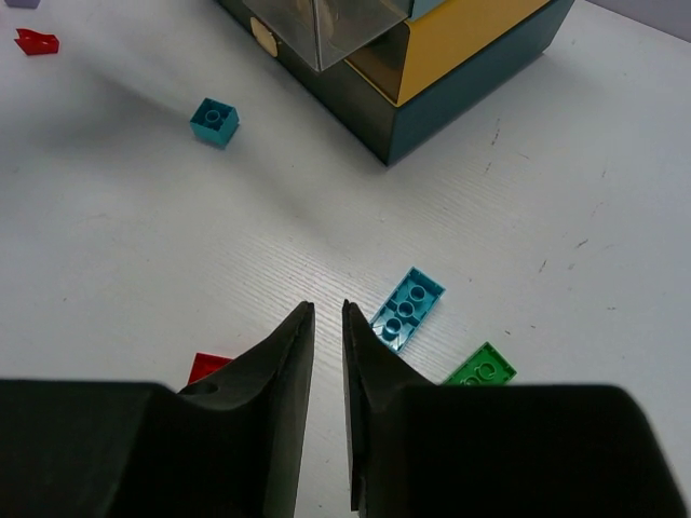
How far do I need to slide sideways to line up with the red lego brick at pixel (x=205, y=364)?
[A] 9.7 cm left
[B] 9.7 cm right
[A]
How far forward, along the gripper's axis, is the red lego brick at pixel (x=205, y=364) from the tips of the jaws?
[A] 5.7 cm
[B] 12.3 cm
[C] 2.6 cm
[A]
